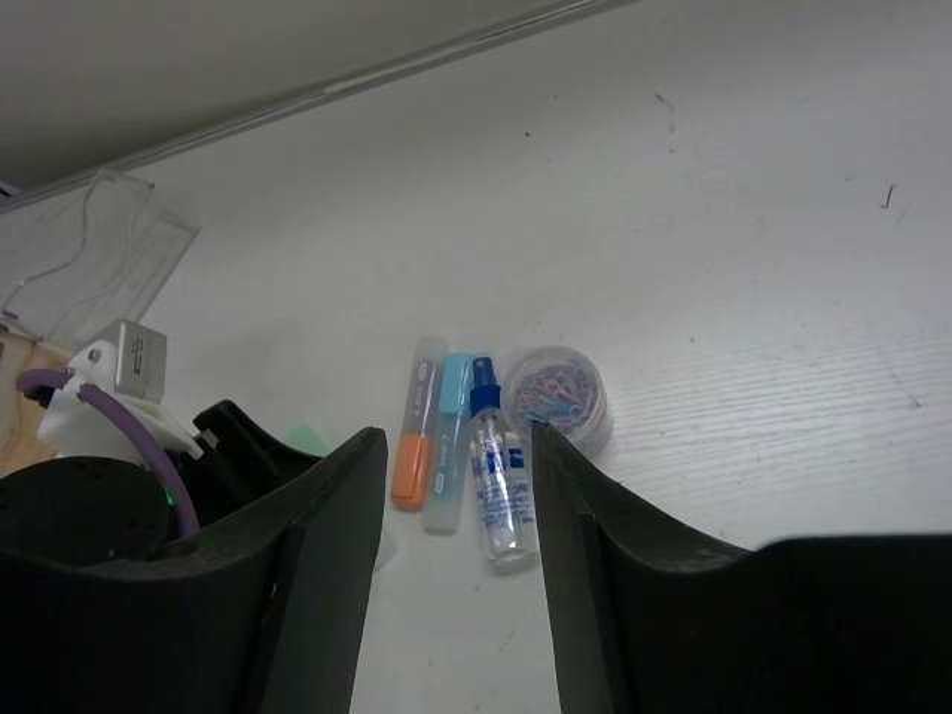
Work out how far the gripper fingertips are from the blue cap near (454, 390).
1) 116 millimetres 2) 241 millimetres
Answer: 2
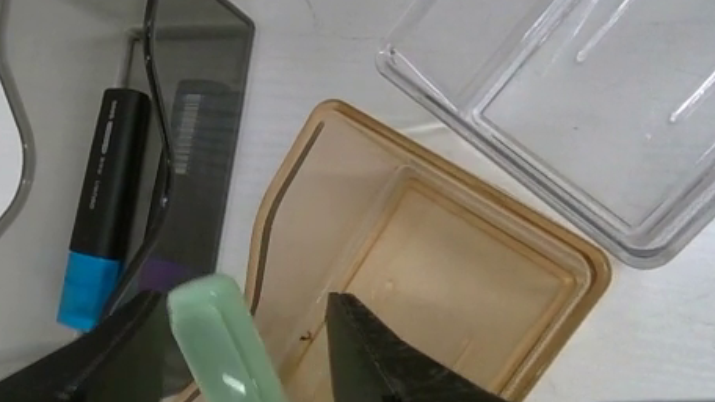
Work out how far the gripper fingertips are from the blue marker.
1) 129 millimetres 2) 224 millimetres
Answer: 1
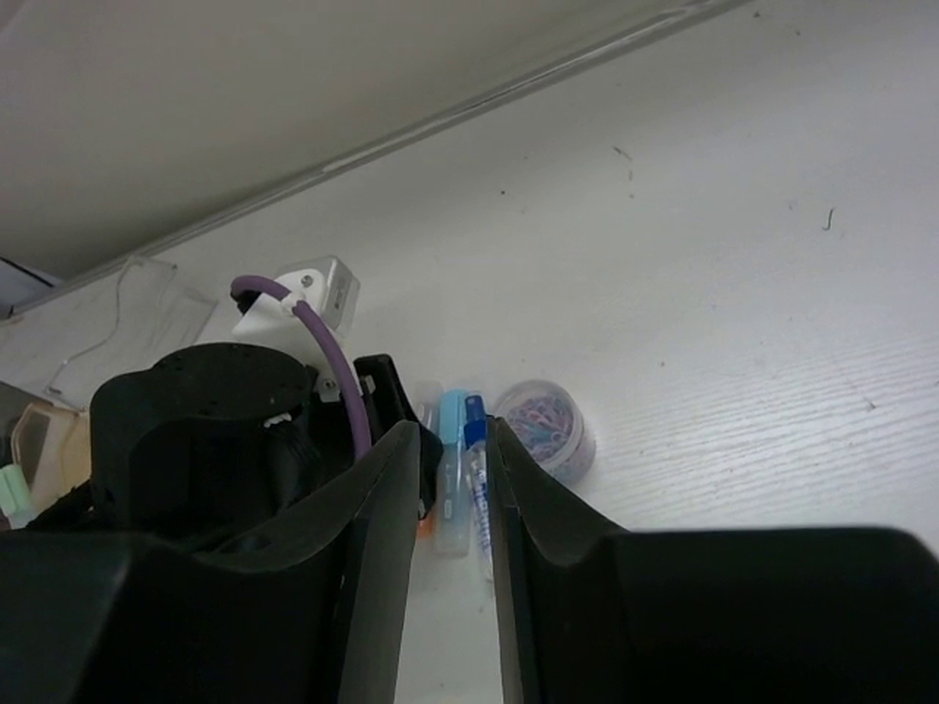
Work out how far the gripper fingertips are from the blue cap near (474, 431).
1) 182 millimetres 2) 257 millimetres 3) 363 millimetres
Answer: 2
